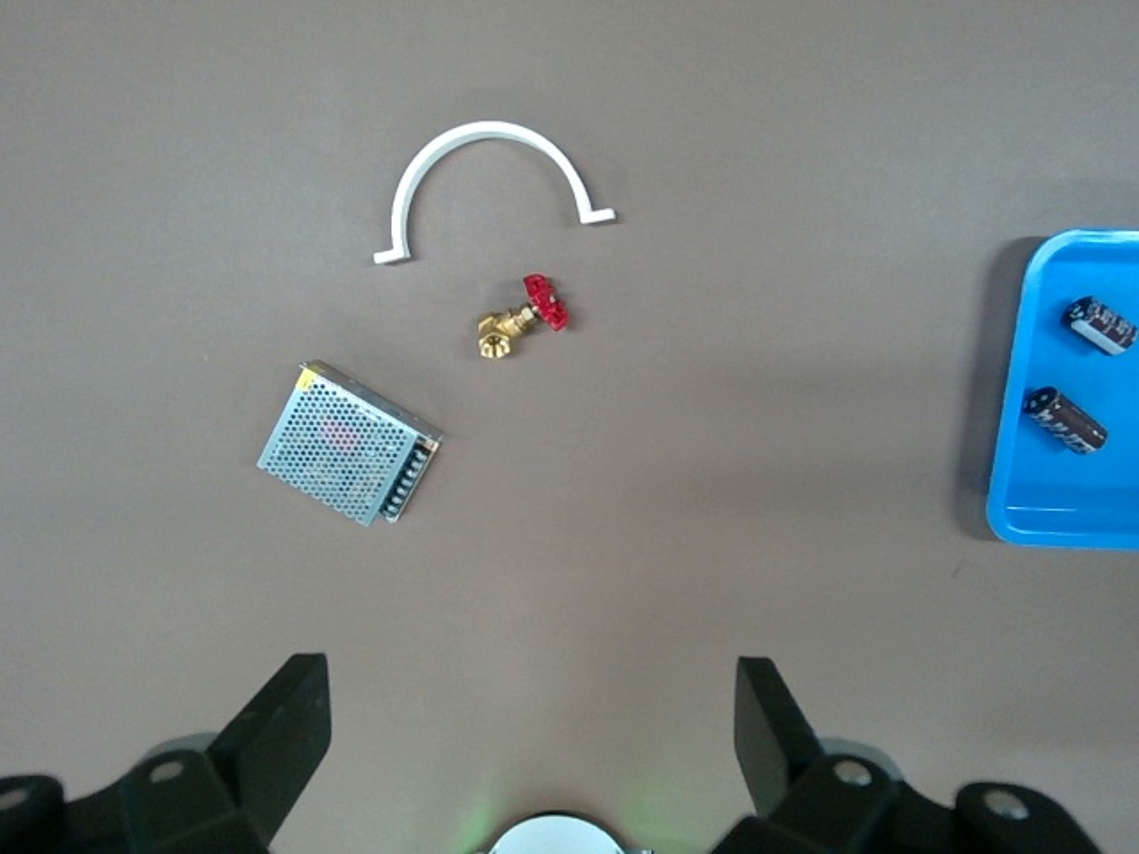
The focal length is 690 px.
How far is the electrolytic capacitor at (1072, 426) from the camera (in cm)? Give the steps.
Physical size ≈ 7.0 cm
Edges: (1032, 394), (1099, 447)
Size in pixels = √((1099 − 1032)² + (447 − 394)²) = 85 px
Depth = focal length × physical size / size in pixels = 690 × 7.0 / 85 = 56.8 cm
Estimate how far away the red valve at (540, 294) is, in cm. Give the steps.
Physical size ≈ 5.0 cm
Edges: (528, 275), (563, 327)
Size in pixels = √((563 − 528)² + (327 − 275)²) = 63 px
Depth = focal length × physical size / size in pixels = 690 × 5.0 / 63 = 54.8 cm
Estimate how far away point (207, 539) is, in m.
0.647
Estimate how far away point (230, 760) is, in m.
0.114
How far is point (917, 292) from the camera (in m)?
0.579
